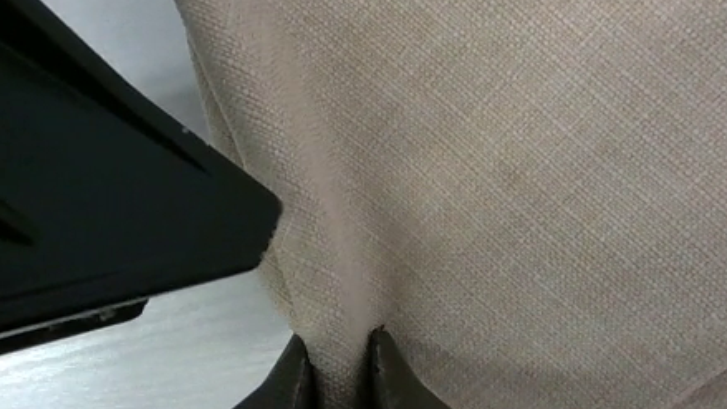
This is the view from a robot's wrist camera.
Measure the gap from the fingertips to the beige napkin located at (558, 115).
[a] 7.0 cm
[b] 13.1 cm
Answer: [a]
